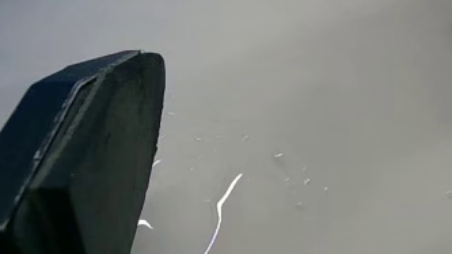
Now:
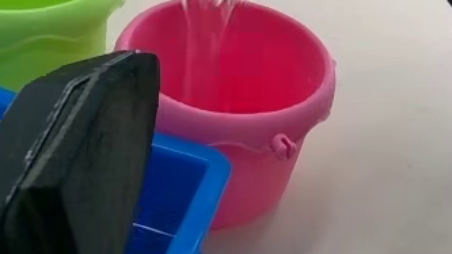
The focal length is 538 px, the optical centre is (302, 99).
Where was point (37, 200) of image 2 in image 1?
on the gripper
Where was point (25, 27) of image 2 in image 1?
out of view
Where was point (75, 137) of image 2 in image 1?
on the gripper
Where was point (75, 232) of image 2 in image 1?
on the gripper
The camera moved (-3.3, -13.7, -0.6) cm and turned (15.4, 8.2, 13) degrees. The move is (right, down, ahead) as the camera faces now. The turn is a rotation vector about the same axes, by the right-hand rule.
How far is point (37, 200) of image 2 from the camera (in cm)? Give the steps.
Same point in image 1: it moves with the camera, so can't triangulate
Estimated depth ≈ 5.7 cm
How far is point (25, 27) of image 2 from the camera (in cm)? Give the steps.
Same point in image 1: out of view, so can't triangulate
Estimated depth ≈ 25.1 cm
